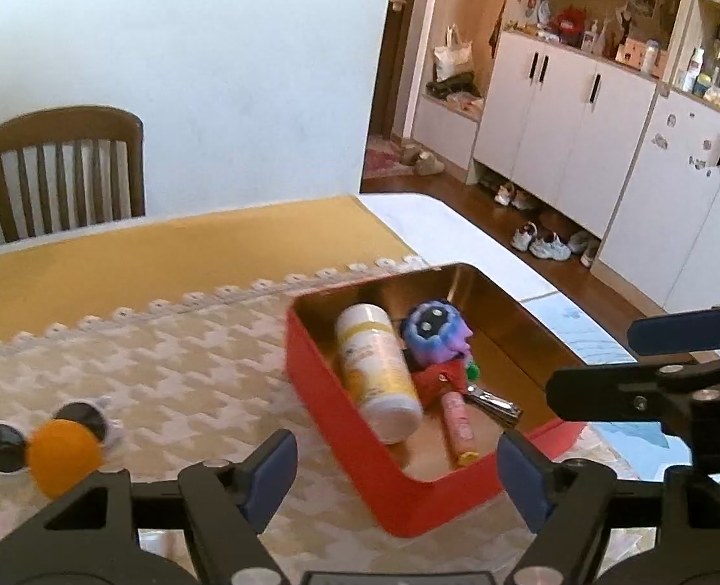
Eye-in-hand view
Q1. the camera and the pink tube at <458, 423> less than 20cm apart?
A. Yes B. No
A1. B

